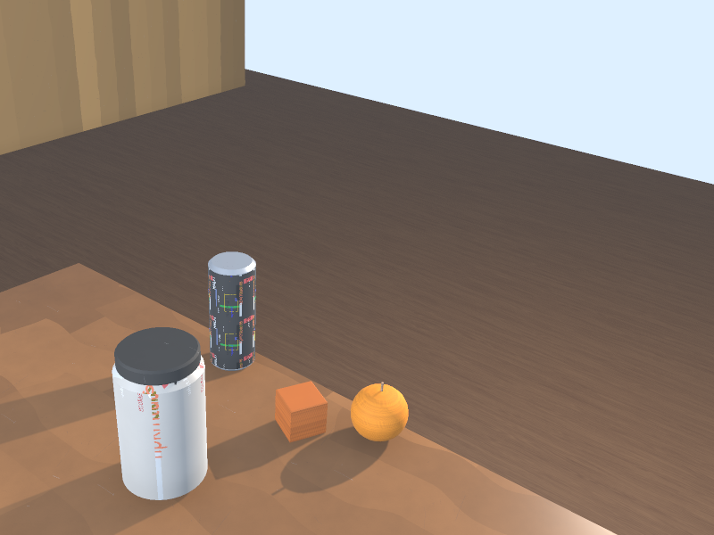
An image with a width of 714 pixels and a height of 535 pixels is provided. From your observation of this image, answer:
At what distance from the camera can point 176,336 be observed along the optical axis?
644mm

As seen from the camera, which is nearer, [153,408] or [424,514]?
[153,408]

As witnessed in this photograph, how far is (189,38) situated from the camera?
17.038 feet

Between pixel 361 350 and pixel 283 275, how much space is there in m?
0.627

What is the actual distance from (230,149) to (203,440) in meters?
3.943

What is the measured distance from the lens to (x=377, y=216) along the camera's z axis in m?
3.674

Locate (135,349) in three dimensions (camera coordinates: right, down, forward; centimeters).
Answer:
(-19.1, 7.0, 62.2)

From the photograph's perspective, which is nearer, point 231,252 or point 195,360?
point 195,360

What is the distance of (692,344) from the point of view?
9.083ft

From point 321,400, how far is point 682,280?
293.7 centimetres

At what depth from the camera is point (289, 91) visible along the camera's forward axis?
19.265 feet

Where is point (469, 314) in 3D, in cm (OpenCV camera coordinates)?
(44.6, 18.5, 285.3)

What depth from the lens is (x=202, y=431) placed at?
655 mm

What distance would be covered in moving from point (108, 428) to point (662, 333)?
2539 mm

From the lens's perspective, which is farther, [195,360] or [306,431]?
[306,431]

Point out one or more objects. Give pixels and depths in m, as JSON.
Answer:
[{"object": "jar", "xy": [161, 412], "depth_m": 0.610}]

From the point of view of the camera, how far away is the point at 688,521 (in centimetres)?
194.5

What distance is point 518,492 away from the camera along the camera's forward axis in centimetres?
70.4
